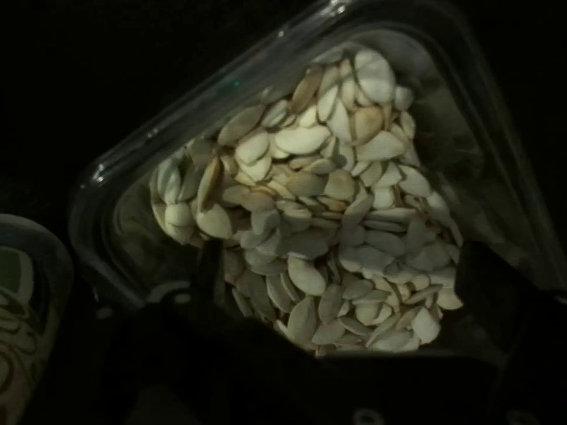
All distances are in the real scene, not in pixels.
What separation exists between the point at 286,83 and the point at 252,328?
91 millimetres

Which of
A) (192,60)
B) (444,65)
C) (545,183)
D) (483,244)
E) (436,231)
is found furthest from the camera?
(545,183)

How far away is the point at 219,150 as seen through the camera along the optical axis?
159mm

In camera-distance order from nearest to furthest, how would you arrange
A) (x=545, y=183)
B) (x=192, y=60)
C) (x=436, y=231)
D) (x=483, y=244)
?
1. (x=483, y=244)
2. (x=192, y=60)
3. (x=436, y=231)
4. (x=545, y=183)

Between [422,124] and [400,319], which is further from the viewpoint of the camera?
[400,319]

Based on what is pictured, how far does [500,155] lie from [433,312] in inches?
3.90

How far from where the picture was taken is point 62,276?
0.199 meters

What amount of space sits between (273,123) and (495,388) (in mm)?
109

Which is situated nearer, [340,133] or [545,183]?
[340,133]

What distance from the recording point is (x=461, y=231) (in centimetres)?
19.6

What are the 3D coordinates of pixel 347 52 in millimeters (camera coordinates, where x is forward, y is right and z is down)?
(152, 22, -55)

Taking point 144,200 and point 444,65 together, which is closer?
point 444,65

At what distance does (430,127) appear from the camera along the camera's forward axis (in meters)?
0.164

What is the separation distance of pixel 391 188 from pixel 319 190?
3.0cm

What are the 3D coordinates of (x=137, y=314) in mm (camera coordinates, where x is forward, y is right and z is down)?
(114, -39, 28)

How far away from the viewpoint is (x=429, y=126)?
0.164 m

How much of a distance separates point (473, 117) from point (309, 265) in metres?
0.094

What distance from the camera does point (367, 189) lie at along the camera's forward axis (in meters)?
0.181

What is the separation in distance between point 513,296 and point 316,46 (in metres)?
0.091

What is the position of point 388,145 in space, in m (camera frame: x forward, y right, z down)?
(0.168, 0.040, -0.025)

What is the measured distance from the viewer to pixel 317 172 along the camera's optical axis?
0.566ft

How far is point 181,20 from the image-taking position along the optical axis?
0.169 meters

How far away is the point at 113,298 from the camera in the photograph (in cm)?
14.8
